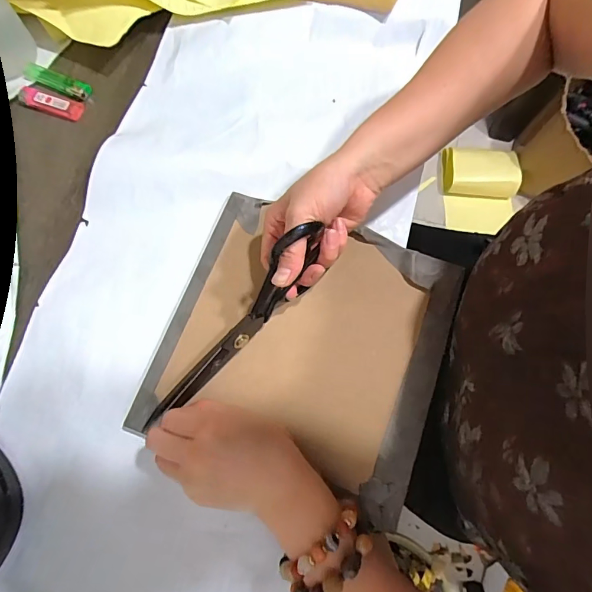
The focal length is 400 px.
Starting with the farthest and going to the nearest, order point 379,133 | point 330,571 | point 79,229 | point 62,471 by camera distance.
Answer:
1. point 79,229
2. point 62,471
3. point 379,133
4. point 330,571

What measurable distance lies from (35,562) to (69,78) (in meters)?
0.515

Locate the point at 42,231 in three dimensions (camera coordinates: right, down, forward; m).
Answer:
(-0.274, -0.070, 0.431)

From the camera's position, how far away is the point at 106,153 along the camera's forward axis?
17.22 inches

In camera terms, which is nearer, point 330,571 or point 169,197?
point 330,571

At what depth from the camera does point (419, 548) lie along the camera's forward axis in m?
0.761

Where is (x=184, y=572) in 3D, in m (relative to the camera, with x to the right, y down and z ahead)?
(-0.096, 0.237, 0.342)

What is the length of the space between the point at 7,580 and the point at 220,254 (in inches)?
13.22

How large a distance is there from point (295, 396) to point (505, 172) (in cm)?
117.5

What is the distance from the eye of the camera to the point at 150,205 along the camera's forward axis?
43.7 cm

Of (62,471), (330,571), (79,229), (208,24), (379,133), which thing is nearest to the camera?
(330,571)

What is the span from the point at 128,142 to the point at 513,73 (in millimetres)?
386

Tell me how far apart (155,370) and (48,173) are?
26.8cm

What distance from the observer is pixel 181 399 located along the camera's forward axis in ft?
1.190

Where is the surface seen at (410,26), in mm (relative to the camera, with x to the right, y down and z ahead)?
(144, -339, 501)

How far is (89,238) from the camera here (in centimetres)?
42.5

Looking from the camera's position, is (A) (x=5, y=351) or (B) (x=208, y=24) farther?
(B) (x=208, y=24)

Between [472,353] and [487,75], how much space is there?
230 mm

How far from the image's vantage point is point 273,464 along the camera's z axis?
30.3 centimetres

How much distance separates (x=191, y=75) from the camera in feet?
1.622

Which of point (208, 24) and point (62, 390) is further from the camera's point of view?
point (208, 24)

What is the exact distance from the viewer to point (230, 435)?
0.298 m

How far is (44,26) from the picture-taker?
48.4 cm
